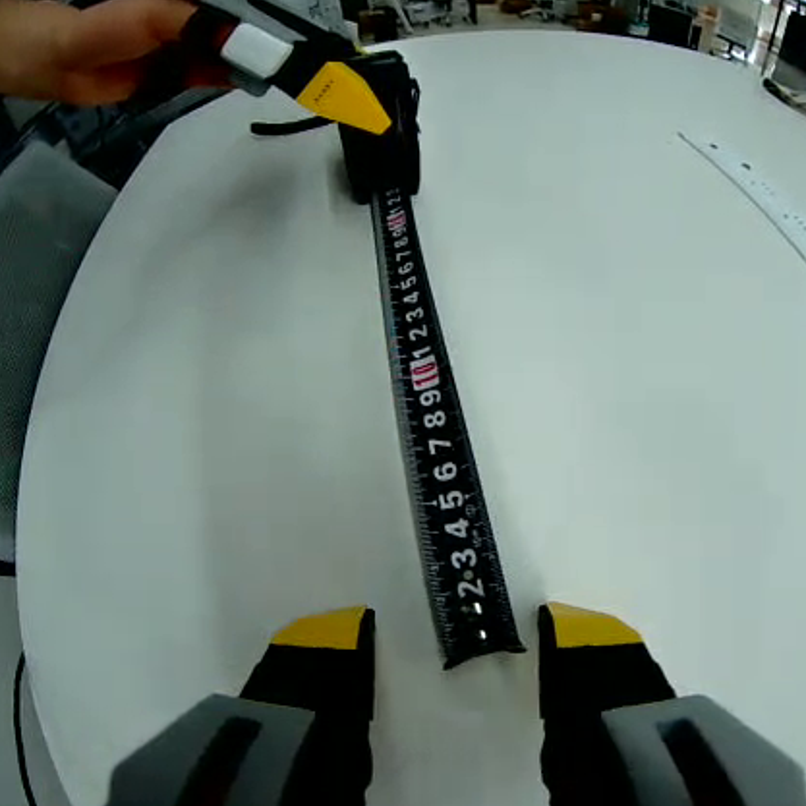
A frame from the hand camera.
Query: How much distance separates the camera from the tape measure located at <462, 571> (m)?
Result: 0.12 m
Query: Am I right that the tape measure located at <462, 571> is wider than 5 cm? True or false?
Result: false
